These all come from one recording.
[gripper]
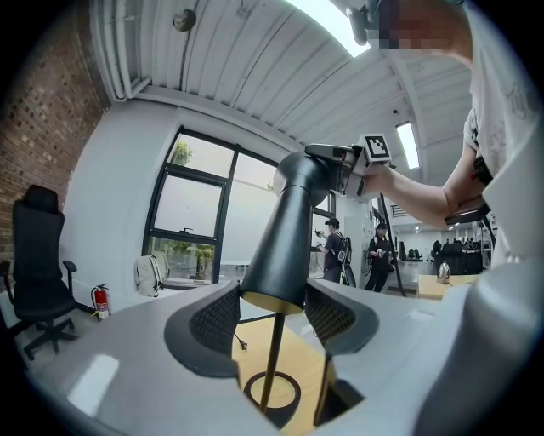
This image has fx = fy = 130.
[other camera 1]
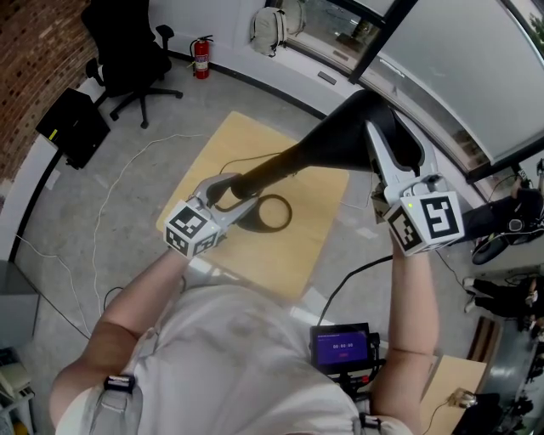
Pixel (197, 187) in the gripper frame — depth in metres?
1.57
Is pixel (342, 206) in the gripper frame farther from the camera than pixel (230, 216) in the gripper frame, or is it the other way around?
pixel (342, 206) in the gripper frame
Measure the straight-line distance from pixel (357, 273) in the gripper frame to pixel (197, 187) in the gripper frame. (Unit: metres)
3.34
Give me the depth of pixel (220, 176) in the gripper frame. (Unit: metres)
1.70
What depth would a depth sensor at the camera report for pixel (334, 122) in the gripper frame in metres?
1.56
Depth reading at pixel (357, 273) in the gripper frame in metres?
2.32
